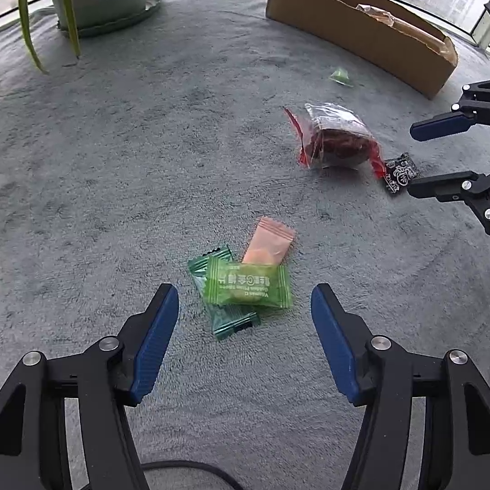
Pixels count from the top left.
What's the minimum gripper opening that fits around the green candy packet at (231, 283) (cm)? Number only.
2.1

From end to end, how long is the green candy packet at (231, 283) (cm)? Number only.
4.6

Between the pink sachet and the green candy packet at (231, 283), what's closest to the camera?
green candy packet

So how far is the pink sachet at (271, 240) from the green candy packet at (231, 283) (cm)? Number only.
3.7

